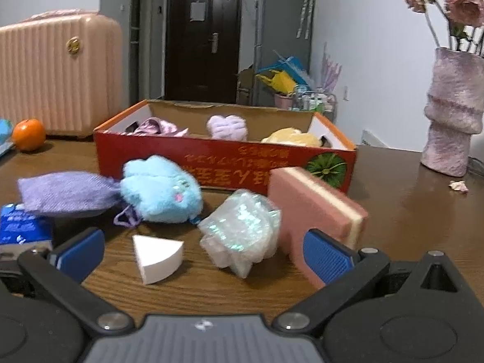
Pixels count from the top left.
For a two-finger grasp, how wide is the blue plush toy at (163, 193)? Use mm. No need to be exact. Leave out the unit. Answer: 82
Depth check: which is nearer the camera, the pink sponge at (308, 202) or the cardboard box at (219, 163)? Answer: pink sponge
